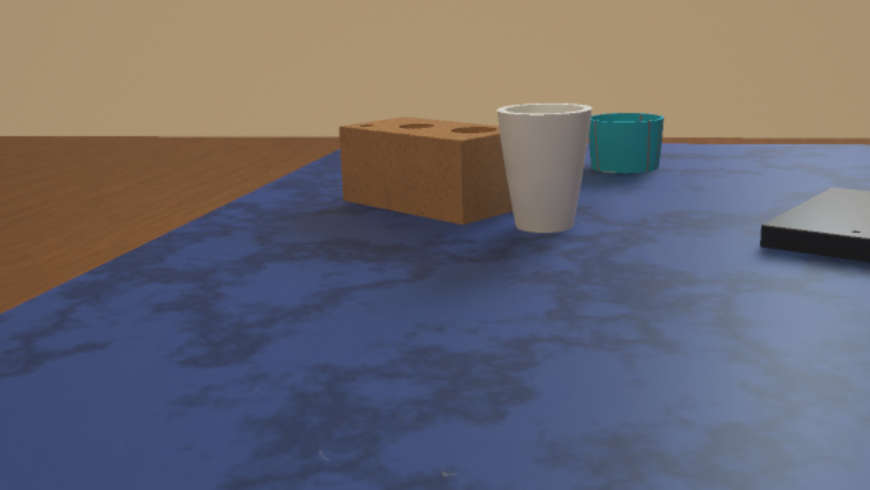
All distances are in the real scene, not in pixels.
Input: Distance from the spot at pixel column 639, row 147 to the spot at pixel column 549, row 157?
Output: ~215 mm
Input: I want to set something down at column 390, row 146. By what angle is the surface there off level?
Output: ~90°
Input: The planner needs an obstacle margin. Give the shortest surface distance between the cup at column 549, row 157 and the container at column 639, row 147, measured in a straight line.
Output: ~157 mm
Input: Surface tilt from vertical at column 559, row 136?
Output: ~7°
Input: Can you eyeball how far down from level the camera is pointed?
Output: ~15°
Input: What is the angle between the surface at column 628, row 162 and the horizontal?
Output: ~85°
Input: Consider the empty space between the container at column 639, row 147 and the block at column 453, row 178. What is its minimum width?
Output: ~136 mm
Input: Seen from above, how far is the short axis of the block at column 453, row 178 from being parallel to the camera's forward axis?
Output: ~46°
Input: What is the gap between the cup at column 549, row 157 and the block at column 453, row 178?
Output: ~16 mm
